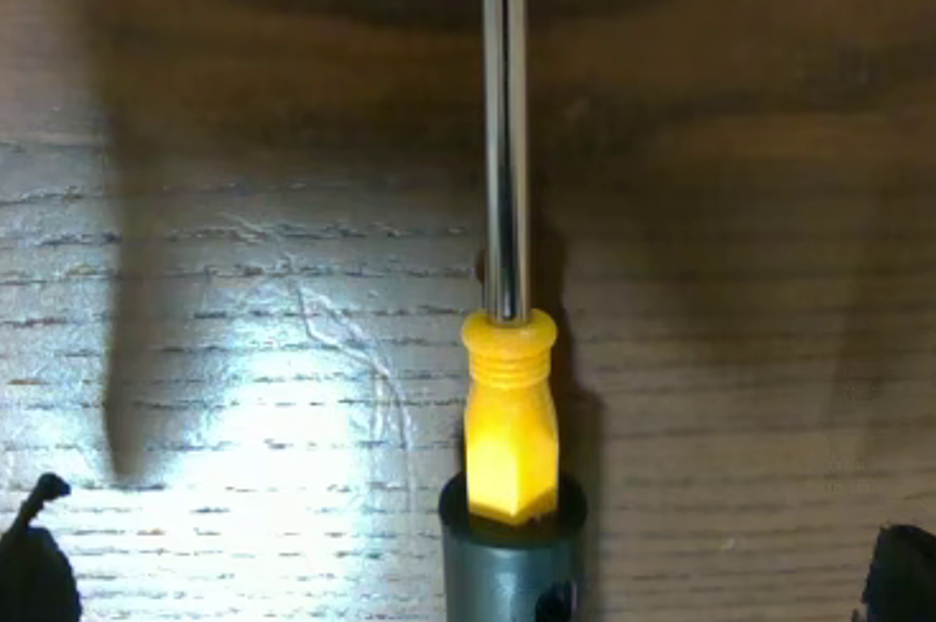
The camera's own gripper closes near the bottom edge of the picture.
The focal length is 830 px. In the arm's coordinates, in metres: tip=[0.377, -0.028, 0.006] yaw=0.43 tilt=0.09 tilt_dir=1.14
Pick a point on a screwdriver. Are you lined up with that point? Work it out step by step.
Screwdriver: pixel (511, 506)
Going straight down, the gripper lands at: (458, 585)
Error right in the picture ≈ 0.006 m
Error up in the picture ≈ 0.010 m
Picture right, in the arm's axes = (cos(yaw), sin(yaw)) = (cos(0.43), sin(0.43)) = (0.909, 0.417)
Picture up, in the arm's axes = (-sin(yaw), cos(yaw)) = (-0.417, 0.909)
Move = error right × picture right + error up × picture up = 0.006 × (0.909, 0.417) + 0.010 × (-0.417, 0.909) = (0.001, 0.012) m
Goal = tip + move = (0.377, -0.028) + (0.001, 0.012) = (0.378, -0.016) m
Distance to move = √(0.001² + 0.012²) = 0.012 m
Lined up (within 0.02 m)? 0.012 < 0.02, so yes
